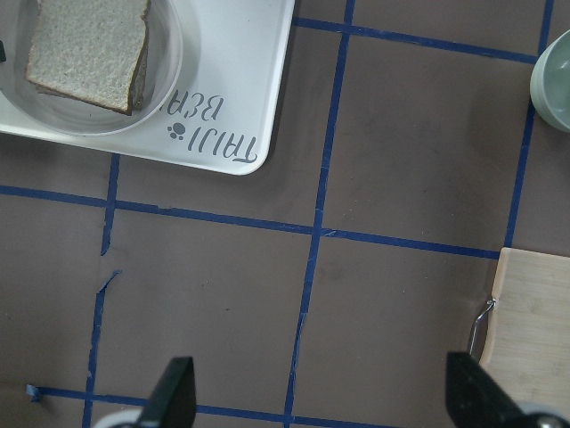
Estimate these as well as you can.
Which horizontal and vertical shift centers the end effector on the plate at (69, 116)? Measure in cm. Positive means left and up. 26.2, 13.4
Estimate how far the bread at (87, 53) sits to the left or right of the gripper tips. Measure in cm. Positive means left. 22.2
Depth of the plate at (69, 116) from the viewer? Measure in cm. 47.5
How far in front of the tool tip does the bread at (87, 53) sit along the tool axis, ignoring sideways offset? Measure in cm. 29.6
